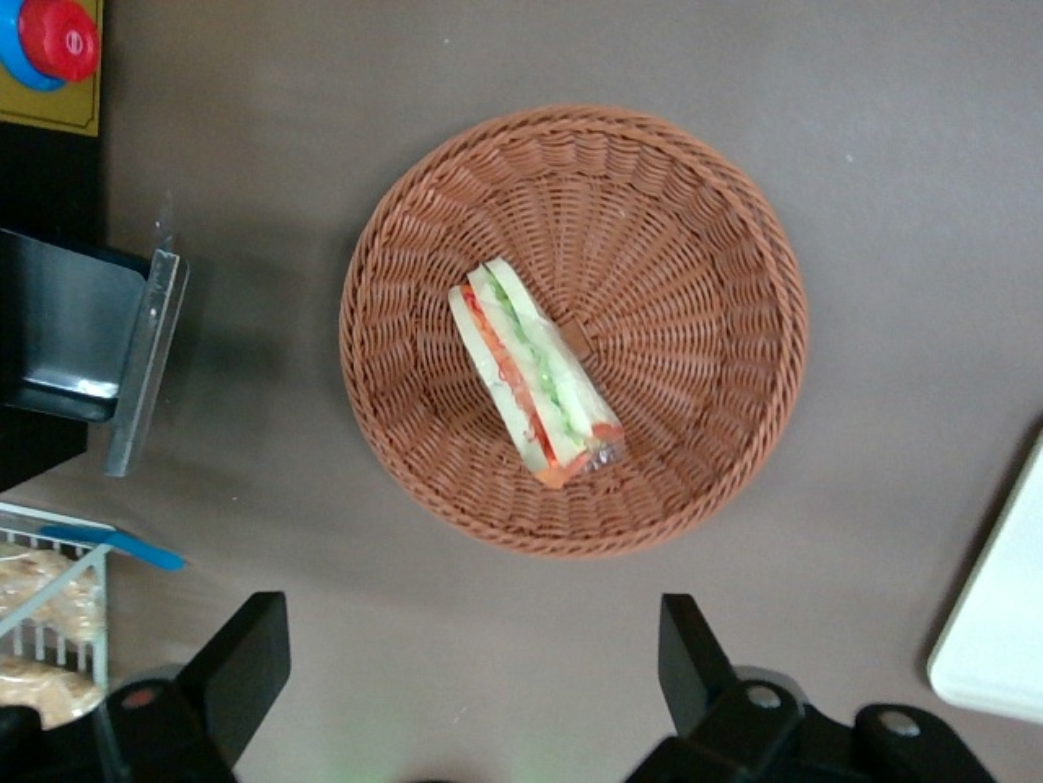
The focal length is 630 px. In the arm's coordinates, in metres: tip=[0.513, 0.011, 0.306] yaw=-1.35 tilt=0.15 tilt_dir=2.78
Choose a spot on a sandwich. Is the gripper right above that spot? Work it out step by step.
Sandwich: pixel (538, 393)
Going straight down, the gripper lands at: (532, 387)
Gap right in the picture ≈ 0.003 m
Gap up in the picture ≈ -0.004 m
Picture right, in the arm's axes = (cos(yaw), sin(yaw)) = (cos(-1.35), sin(-1.35)) = (0.219, -0.976)
Picture up, in the arm's axes = (-sin(yaw), cos(yaw)) = (0.976, 0.219)
Move = gap right · picture right + gap up · picture up = 0.003 · (0.219, -0.976) + (-0.004) · (0.976, 0.219) = (-0.003, -0.004) m
Goal = tip + move = (0.513, 0.011) + (-0.003, -0.004) = (0.510, 0.007) m
Length of the move = √((-0.003)² + (-0.004)²) = 0.005 m
Lined up (within 0.02 m)? 0.005 < 0.02, so yes
